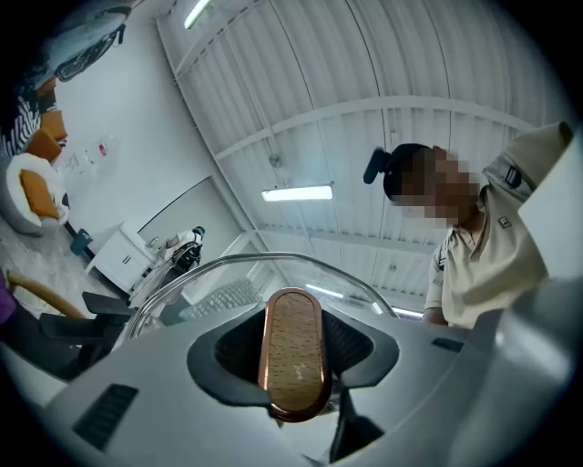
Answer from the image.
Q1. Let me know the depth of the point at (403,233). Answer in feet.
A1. About 5.9 feet.

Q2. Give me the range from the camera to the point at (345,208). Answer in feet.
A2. About 6.8 feet.

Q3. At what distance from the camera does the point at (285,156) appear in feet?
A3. About 6.2 feet.

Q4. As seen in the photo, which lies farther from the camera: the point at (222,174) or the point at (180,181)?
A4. The point at (222,174).

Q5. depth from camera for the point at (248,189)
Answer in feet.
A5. About 9.3 feet.

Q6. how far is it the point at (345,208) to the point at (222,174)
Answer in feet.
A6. About 8.6 feet.

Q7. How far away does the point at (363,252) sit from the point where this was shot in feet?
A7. About 8.3 feet.

